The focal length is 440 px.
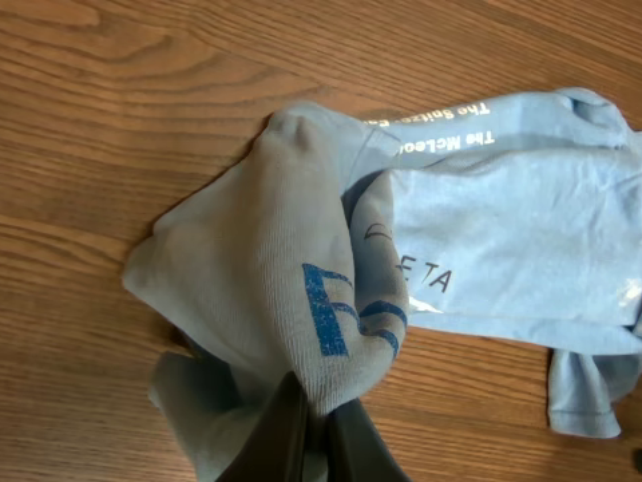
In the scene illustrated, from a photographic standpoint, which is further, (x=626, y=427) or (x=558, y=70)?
(x=626, y=427)

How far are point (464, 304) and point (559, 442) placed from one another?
0.144m

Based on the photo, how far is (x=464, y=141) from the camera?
0.290 metres

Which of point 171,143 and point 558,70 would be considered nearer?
point 171,143

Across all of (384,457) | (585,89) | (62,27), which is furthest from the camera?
(585,89)

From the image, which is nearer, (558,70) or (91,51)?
(91,51)

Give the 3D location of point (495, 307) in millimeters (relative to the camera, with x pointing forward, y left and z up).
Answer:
(295, -118, -45)

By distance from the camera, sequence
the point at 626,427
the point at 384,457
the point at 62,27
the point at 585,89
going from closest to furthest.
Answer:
the point at 384,457
the point at 62,27
the point at 585,89
the point at 626,427

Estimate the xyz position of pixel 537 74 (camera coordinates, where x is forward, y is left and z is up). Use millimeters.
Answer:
(310, -155, 119)

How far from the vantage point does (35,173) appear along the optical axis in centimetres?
23.4

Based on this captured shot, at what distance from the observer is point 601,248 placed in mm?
308

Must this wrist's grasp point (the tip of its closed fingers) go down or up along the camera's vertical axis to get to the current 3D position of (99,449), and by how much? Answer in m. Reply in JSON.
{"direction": "down", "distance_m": 0.086}

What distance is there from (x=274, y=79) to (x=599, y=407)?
0.327 m

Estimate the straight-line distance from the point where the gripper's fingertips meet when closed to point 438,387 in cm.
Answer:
23.0

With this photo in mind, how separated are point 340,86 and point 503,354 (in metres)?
0.218

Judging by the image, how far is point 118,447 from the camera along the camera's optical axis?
250 mm

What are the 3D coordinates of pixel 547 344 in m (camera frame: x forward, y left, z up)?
(0.313, -0.164, -0.075)

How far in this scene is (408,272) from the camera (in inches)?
10.86

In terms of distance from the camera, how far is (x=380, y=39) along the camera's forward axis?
0.280m

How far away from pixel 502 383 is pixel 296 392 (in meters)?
0.278

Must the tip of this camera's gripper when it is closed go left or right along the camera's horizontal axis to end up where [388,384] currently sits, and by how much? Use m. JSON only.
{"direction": "right", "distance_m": 0.047}

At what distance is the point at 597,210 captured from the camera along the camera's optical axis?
1.008 ft

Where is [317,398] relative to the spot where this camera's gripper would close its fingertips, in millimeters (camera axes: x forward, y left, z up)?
(-12, -1, 4)

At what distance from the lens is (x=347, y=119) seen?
270 millimetres

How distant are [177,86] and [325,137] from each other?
0.299 ft

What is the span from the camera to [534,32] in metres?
0.308

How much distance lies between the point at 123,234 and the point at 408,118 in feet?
0.625
